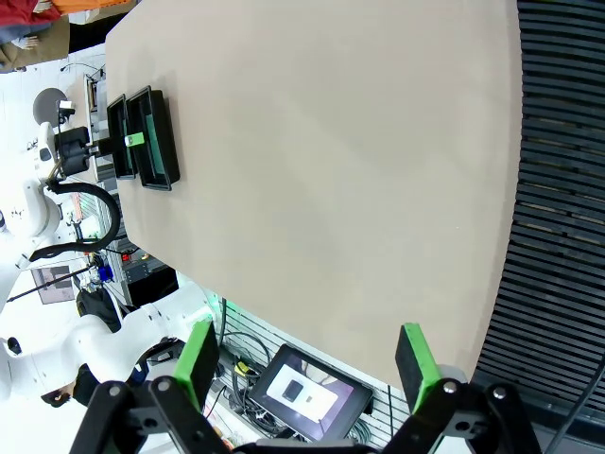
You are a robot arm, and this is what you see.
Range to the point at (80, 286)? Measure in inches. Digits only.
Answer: 94
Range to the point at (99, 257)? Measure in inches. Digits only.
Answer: 70
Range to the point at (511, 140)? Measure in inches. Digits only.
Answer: 9
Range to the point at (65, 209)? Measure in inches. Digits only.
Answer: 83
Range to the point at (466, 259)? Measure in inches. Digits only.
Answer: 11
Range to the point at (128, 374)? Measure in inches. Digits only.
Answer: 29
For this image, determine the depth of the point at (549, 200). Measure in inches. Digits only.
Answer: 8
